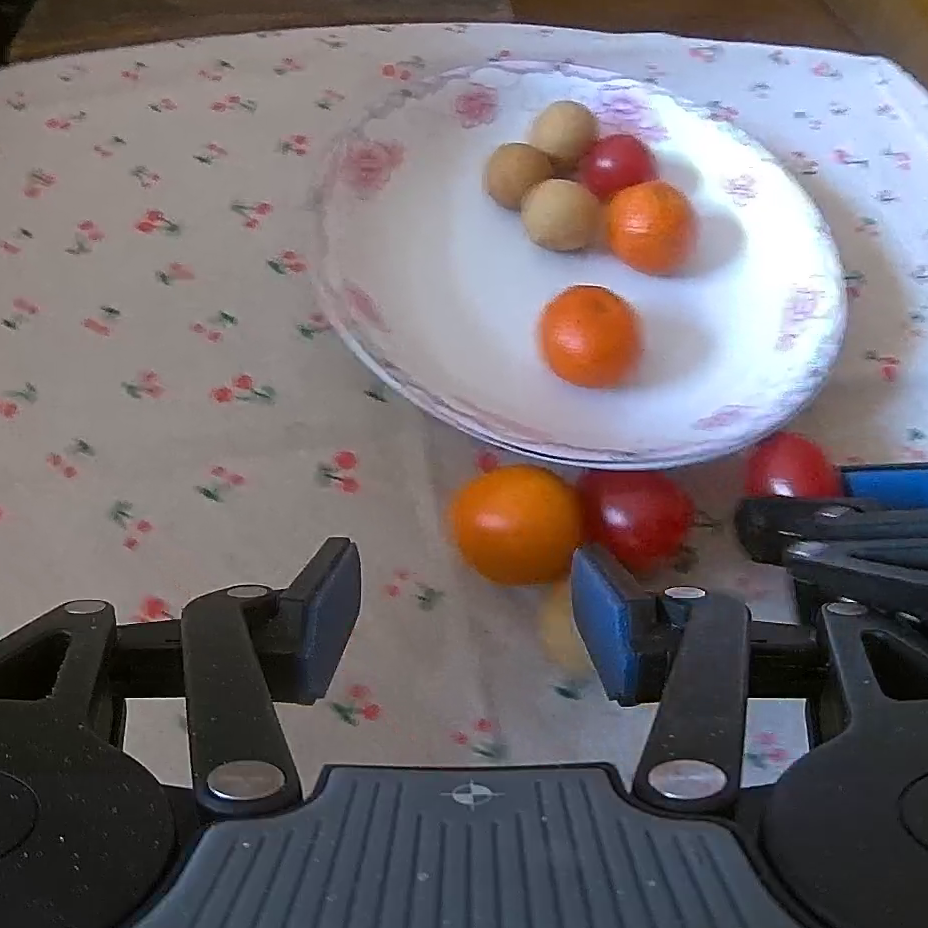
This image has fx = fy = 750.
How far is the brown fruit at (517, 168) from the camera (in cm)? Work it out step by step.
Actual span ≈ 2.4 cm
Edge pixels: (490, 195), (538, 149)
Span in pixels = sqrt((538 - 490)^2 + (195 - 149)^2) = 66 px
Distance = focal length * actual span / span in pixels = 750 * 2.4 / 66 = 27.3 cm
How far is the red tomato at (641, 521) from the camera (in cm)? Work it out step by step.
Actual span ≈ 2.9 cm
Edge pixels: (585, 520), (691, 522)
Span in pixels = sqrt((691 - 585)^2 + (522 - 520)^2) = 106 px
Distance = focal length * actual span / span in pixels = 750 * 2.9 / 106 = 20.5 cm
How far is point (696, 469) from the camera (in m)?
0.232
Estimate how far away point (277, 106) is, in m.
0.308
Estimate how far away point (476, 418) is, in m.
0.199
